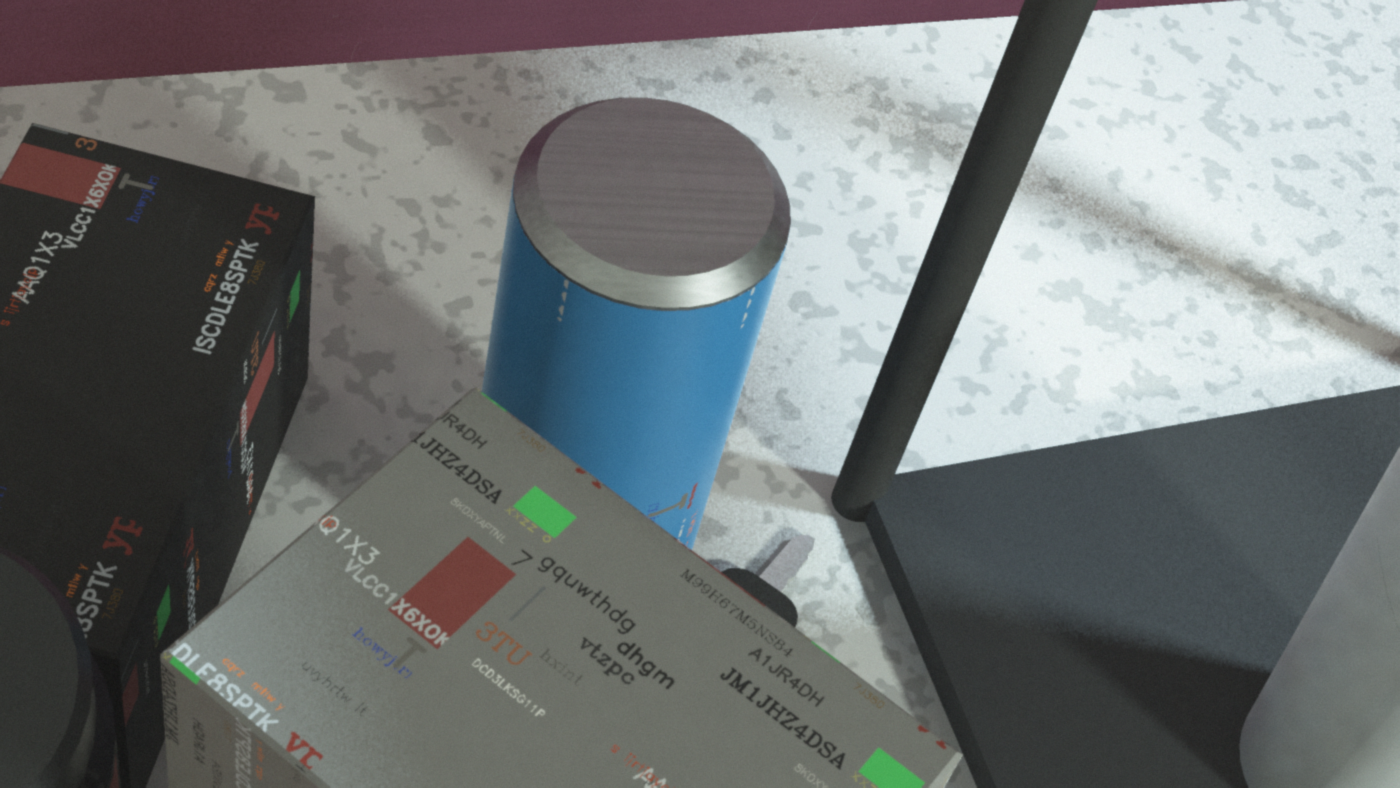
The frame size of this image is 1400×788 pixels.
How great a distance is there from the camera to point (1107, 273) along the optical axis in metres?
0.588

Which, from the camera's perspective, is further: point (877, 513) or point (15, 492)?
point (877, 513)

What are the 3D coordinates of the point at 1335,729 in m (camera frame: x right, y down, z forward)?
(0.134, 0.070, 0.444)

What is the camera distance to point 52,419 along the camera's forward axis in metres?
0.419

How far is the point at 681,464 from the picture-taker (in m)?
0.429

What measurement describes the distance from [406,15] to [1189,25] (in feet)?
0.856

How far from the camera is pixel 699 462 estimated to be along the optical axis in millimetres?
434

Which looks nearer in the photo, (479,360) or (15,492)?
(15,492)

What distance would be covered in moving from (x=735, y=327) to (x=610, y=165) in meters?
0.038

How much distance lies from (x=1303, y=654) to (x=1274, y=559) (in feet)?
0.252

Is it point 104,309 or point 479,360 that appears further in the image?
point 479,360

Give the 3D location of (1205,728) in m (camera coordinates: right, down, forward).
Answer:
(0.118, 0.078, 0.492)

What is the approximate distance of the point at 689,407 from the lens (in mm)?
412

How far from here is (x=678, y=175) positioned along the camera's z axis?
39.8cm

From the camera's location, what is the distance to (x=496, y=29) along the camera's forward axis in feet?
2.422

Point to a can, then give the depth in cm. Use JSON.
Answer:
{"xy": [636, 294], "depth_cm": 38.2}

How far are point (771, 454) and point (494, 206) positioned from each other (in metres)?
0.104

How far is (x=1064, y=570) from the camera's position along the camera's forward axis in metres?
0.513
